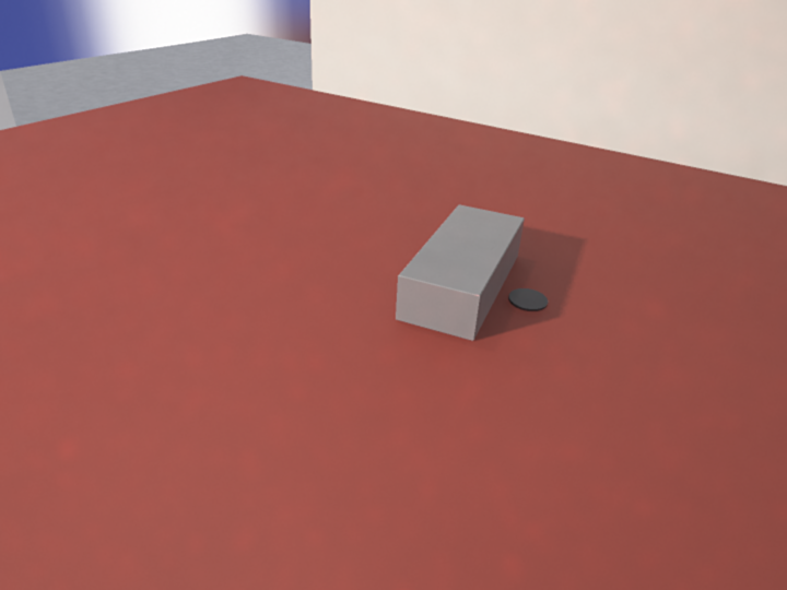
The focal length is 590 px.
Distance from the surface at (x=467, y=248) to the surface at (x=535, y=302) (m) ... 0.05 meters
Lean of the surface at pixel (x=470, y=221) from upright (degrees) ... 90°
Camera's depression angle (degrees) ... 32°
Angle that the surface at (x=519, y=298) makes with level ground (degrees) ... 1°
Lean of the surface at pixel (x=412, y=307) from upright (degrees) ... 0°
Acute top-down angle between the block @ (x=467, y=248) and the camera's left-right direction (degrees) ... 67°
